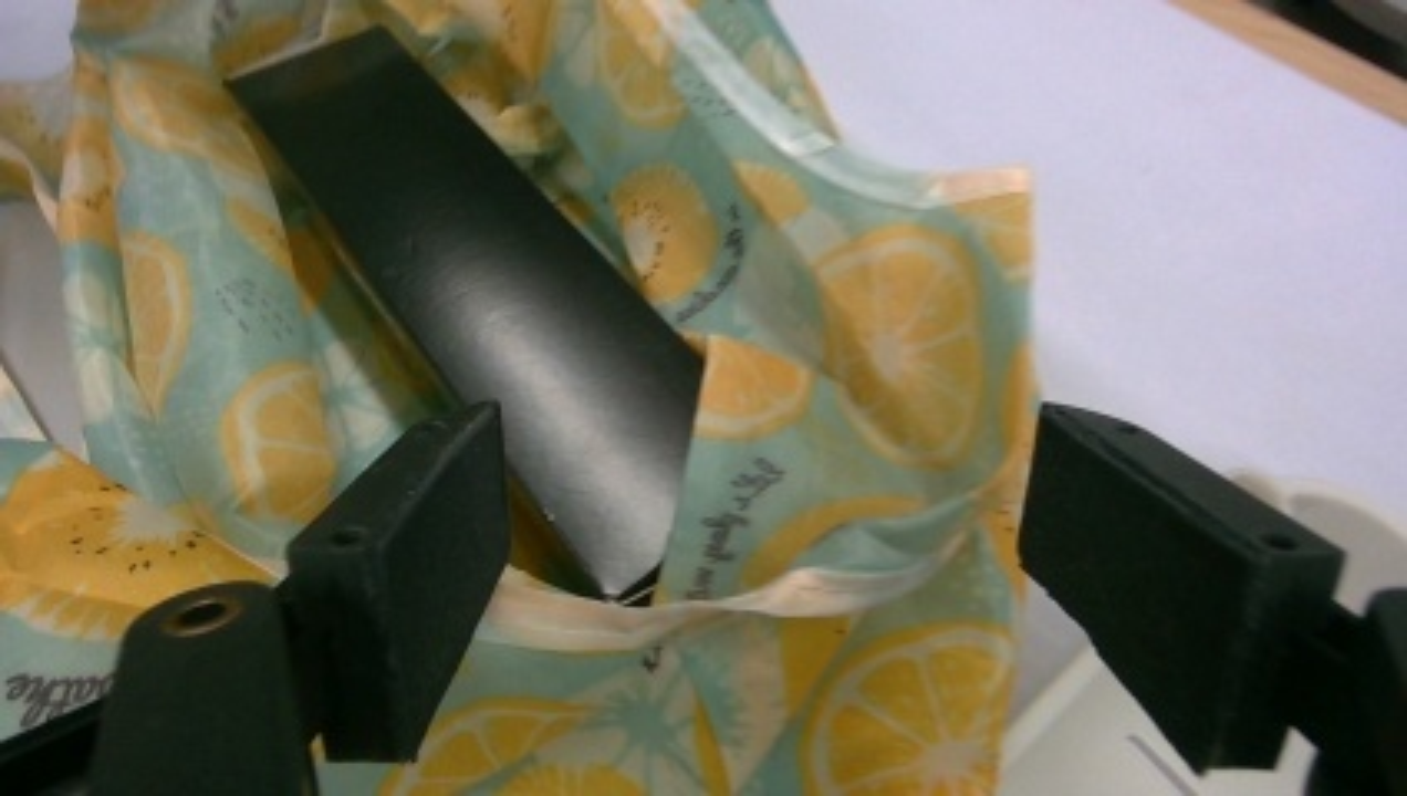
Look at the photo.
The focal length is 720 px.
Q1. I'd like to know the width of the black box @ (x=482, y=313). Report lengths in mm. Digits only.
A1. 45

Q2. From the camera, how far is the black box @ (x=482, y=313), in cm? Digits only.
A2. 16

